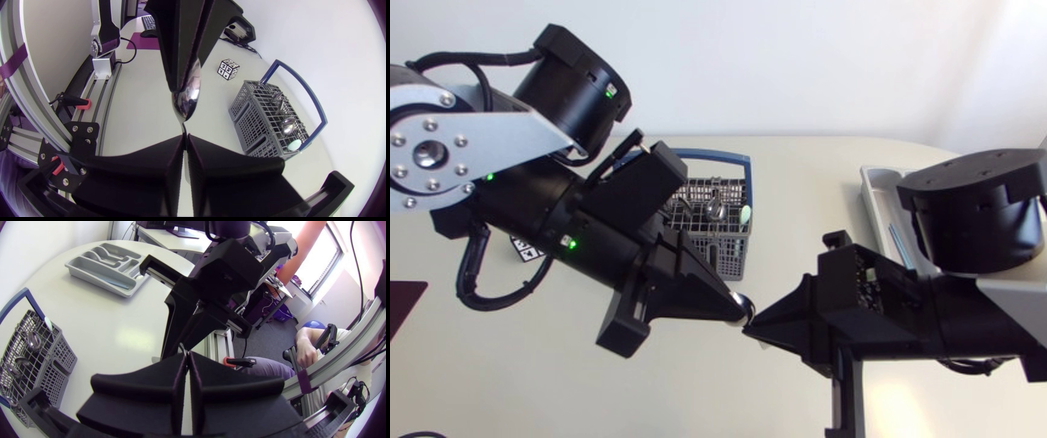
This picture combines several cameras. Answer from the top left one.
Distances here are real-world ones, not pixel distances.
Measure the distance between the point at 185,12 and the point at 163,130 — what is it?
11.39 inches

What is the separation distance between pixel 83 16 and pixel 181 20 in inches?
88.50

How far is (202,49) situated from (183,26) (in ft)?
0.06

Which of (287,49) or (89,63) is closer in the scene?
(287,49)

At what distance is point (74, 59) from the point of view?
4.434ft

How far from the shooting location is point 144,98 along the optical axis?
379mm

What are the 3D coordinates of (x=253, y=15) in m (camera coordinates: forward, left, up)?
(0.887, -0.556, 0.725)

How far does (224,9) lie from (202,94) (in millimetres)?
367

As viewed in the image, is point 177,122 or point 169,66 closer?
point 169,66

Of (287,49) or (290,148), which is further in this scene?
(287,49)

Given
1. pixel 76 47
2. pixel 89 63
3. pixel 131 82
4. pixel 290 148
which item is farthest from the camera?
pixel 89 63

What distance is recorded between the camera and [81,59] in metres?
1.51

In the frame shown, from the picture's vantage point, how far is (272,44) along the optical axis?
2.529ft

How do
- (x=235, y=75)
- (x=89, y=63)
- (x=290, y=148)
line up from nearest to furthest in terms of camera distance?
(x=290, y=148) → (x=235, y=75) → (x=89, y=63)

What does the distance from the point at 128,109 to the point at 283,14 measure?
1039mm

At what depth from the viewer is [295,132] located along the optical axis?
0.24 metres

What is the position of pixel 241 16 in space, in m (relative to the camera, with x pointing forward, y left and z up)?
(0.098, -0.048, 0.076)

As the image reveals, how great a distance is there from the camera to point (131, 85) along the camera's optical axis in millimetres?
406

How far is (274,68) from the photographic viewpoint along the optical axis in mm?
305

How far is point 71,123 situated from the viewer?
0.22 metres

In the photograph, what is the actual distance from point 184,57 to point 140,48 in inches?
23.40

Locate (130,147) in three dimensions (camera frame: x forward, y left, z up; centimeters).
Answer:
(27.4, 12.6, -10.1)

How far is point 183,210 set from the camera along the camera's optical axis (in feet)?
0.67
